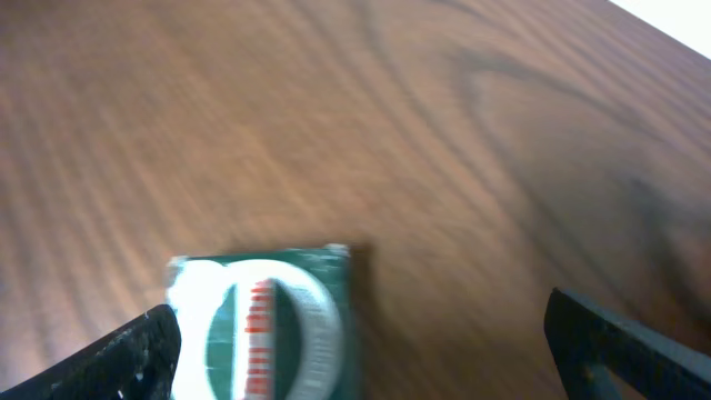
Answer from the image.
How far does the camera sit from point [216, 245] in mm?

156

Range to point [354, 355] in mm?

138

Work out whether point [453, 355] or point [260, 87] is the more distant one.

point [260, 87]

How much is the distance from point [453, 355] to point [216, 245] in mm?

107

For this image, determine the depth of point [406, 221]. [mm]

159

